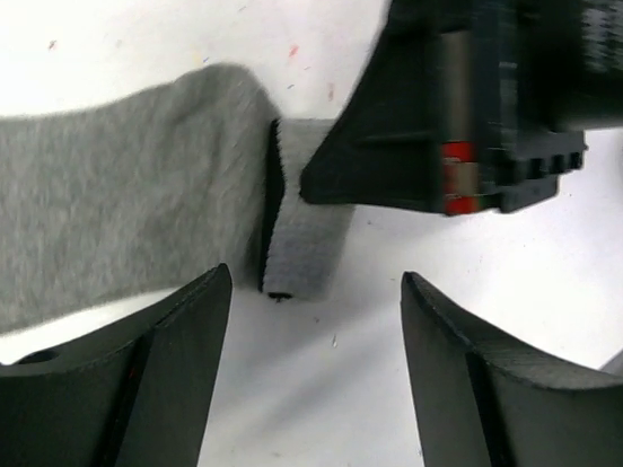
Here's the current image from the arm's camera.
The grey fabric sock located at x=110, y=202 sits 10.0 centimeters from the gripper's fingertips.
